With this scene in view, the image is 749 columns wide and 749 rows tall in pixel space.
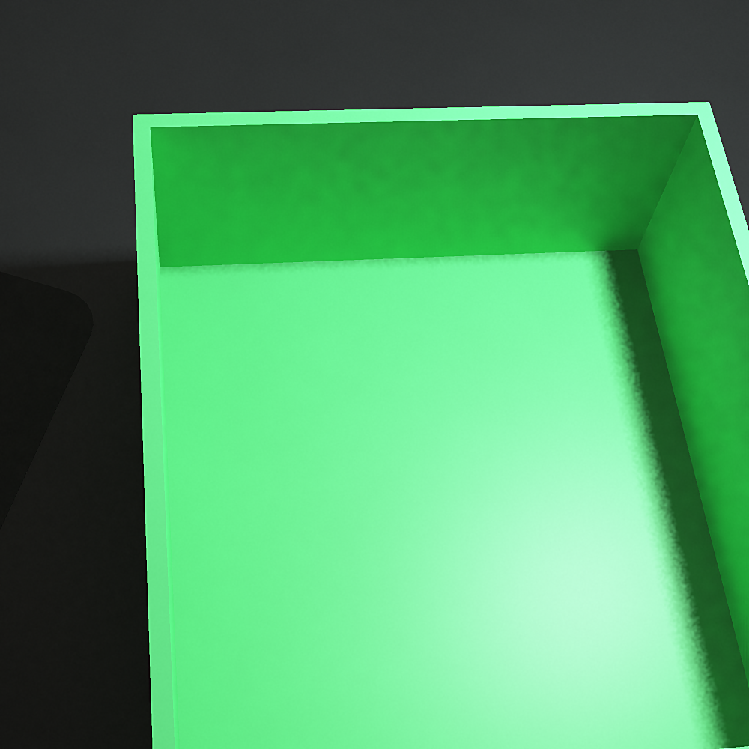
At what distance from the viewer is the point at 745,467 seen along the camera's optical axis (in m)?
0.48

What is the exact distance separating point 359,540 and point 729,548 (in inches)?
5.31

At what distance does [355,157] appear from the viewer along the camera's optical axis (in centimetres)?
50.7

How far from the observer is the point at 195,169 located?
50.3cm

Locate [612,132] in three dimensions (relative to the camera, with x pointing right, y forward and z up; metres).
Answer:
(0.089, 0.512, 0.090)

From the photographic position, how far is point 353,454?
519 millimetres

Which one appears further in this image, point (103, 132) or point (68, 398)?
point (103, 132)

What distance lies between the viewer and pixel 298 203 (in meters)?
0.53

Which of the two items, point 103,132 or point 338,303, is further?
point 103,132

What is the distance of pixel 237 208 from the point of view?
20.70 inches

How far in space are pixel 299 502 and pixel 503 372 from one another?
10.0 cm

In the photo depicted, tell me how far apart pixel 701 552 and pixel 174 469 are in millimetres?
200

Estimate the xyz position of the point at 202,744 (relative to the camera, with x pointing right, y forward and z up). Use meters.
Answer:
(-0.058, 0.458, -0.124)

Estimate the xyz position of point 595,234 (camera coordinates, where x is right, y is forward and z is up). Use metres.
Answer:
(0.092, 0.568, 0.058)

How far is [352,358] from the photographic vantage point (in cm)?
54.0

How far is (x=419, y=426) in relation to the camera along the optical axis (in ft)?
1.73

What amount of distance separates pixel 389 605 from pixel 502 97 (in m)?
0.25

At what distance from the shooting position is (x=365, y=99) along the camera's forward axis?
24.16 inches

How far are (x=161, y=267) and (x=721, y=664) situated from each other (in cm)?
26.5

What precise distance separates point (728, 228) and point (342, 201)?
0.15m
